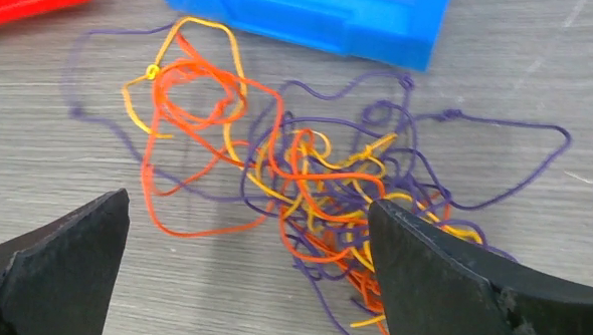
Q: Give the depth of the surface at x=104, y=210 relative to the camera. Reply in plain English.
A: 12.4 centimetres from the camera.
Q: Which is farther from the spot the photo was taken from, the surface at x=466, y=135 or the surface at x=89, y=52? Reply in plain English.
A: It would be the surface at x=89, y=52.
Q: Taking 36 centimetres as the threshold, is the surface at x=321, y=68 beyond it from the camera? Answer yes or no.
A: no
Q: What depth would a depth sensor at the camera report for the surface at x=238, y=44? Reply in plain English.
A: It's roughly 26.8 centimetres from the lens.
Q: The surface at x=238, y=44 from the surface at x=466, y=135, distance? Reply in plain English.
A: Approximately 14.2 centimetres.
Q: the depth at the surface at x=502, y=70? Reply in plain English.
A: It's 24.2 centimetres away.
